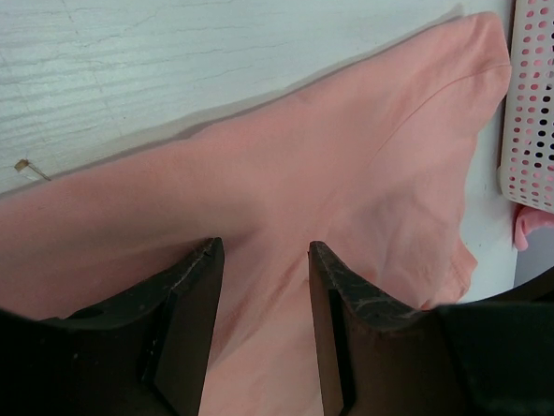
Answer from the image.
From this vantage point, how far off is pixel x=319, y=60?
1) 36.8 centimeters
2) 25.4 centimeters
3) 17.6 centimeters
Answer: 3
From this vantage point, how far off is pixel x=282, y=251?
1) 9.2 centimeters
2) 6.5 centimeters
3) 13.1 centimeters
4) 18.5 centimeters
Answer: 4
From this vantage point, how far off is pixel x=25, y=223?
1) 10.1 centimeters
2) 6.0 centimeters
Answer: 1
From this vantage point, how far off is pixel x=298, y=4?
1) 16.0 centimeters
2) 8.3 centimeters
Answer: 1
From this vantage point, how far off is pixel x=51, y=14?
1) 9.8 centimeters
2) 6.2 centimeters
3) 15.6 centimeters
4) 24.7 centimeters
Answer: 1
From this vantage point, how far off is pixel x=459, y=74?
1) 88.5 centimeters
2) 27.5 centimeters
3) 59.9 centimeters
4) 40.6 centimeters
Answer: 2
